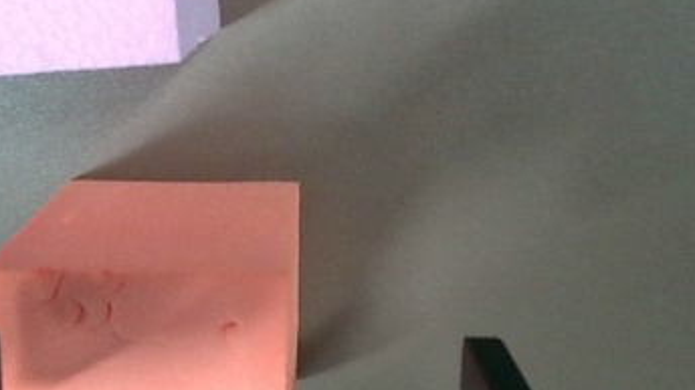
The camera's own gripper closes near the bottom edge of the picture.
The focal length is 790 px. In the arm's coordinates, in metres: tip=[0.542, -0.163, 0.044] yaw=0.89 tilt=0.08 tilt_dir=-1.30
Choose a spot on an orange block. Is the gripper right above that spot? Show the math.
Orange block: at (142, 300)
Spot straight below the gripper: (232, 377)
Offset right in the picture ≈ -0.016 m
Offset up in the picture ≈ 0.022 m
Picture right, in the arm's axes = (cos(yaw), sin(yaw)) = (cos(0.89), sin(0.89)) = (0.629, 0.777)
Picture up, in the arm's axes = (-sin(yaw), cos(yaw)) = (-0.777, 0.629)
Move = offset right × picture right + offset up × picture up = -0.016 × (0.629, 0.777) + 0.022 × (-0.777, 0.629) = (-0.027, 0.001) m
Target = tip + move = (0.542, -0.163) + (-0.027, 0.001) = (0.515, -0.162) m
Distance to move = √((-0.027)² + 0.001²) = 0.027 m
Lined up (within 0.02 m)? 0.027 ≥ 0.02, so no
